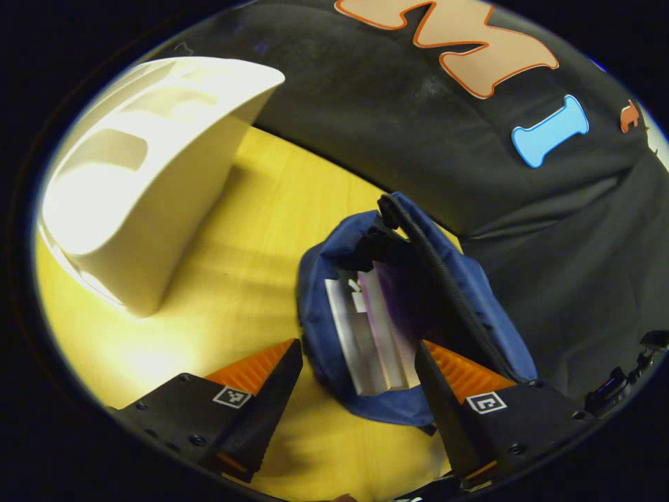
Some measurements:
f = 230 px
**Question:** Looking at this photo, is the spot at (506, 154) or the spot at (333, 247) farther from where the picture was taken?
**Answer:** The spot at (506, 154).

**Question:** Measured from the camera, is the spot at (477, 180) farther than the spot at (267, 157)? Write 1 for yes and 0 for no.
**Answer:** 1

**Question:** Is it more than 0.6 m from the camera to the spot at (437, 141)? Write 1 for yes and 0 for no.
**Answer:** 0

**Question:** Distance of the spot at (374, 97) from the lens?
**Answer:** Approximately 0.298 m.

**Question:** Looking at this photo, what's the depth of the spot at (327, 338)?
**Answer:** Approximately 0.227 m.

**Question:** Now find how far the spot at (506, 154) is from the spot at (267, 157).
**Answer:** Approximately 0.519 m.

